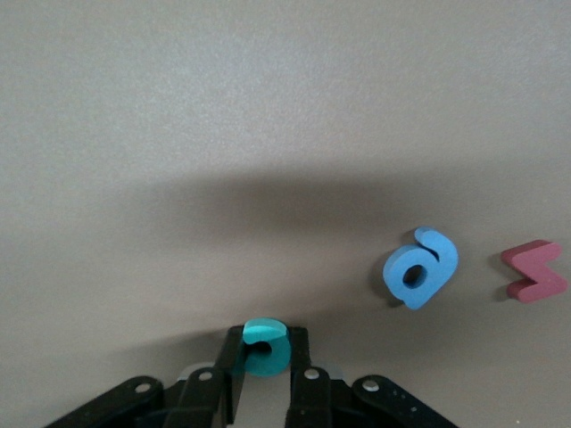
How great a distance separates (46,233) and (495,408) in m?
0.22

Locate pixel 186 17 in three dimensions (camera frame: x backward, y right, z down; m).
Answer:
(-0.131, -0.039, -0.077)

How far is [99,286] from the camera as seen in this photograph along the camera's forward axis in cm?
14.9

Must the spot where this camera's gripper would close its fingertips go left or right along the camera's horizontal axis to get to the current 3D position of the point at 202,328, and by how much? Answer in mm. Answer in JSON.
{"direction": "left", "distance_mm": 28}

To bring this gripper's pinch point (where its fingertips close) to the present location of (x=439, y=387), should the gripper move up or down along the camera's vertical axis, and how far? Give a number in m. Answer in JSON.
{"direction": "down", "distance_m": 0.019}

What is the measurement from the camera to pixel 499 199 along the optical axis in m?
0.15

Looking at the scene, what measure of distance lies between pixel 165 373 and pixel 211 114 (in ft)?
0.38

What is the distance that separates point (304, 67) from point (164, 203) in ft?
0.26

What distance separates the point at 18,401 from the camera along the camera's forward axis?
0.16 metres

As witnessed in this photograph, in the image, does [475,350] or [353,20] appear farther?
[475,350]

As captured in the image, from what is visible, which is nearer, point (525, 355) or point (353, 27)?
point (353, 27)

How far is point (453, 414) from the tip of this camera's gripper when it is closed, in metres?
0.10

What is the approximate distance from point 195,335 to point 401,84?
139 mm

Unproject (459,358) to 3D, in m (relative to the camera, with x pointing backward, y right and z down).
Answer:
(-0.163, 0.081, 0.066)

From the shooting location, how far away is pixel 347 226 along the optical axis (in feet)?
0.49

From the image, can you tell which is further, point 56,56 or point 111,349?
point 111,349

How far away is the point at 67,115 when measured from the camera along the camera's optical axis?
136mm

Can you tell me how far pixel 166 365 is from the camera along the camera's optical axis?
0.514 feet

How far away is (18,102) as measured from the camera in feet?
0.44

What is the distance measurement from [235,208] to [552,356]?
0.545 feet

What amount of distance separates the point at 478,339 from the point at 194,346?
0.434 ft

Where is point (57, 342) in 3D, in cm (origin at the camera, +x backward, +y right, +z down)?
(-15.3, -10.3, 5.6)

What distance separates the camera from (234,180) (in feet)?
0.47

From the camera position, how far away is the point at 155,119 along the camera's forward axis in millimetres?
138

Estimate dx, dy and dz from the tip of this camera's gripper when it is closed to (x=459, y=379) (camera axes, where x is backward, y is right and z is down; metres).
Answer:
(0.000, 0.093, 0.015)
